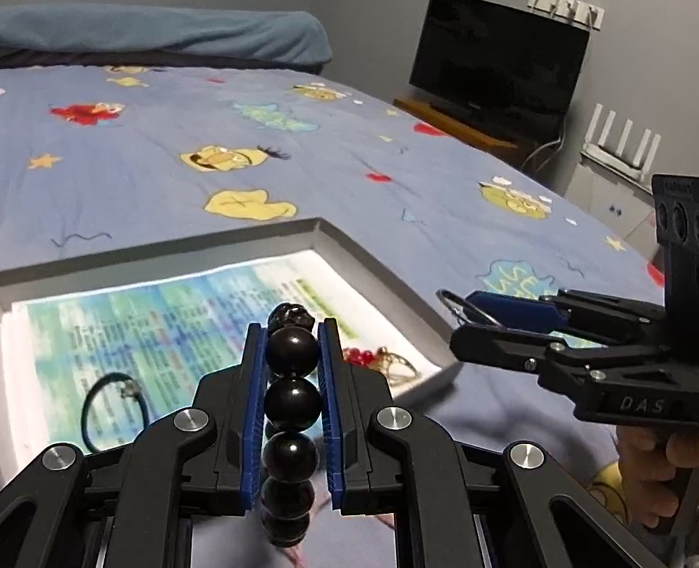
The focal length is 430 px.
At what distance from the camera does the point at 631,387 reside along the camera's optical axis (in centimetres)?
13.8

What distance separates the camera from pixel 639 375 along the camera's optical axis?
14.6 centimetres

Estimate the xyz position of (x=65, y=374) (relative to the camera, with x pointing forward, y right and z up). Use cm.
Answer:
(22.5, -17.3, -6.2)

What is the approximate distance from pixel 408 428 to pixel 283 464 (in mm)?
39

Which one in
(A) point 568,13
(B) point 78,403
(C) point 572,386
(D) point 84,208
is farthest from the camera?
(A) point 568,13

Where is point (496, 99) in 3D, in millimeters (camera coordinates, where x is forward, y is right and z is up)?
(1460, 570, 668)

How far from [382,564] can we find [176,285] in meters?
0.249

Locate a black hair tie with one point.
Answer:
(112, 410)

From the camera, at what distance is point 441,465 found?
0.233 feet

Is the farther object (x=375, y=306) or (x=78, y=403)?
(x=375, y=306)

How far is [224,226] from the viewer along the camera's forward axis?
408mm

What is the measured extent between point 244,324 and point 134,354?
8.5 centimetres

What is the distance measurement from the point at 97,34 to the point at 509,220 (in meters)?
1.016

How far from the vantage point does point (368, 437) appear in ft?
0.268

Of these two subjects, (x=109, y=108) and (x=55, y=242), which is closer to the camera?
(x=55, y=242)

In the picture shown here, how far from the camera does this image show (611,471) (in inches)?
10.56

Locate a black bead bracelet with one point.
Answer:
[292,403]

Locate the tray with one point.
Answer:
[366,258]

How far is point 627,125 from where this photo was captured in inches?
47.85

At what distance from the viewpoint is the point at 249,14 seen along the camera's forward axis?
3.524 ft

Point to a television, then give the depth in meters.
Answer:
(499, 61), 1.398 meters
